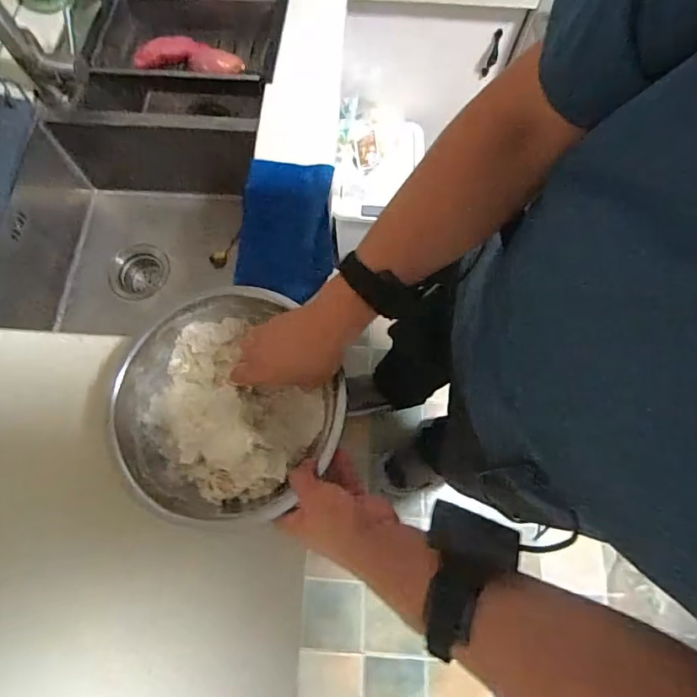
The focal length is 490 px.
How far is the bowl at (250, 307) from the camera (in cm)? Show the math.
Edge pixels: (225, 287), (225, 524)
True span ≈ 27.2 cm
Apparent span = 524 − 287 = 237 px
Distance from the camera = focal length × true span / apparent span = 490 × 27.2 / 237 = 56.2 cm
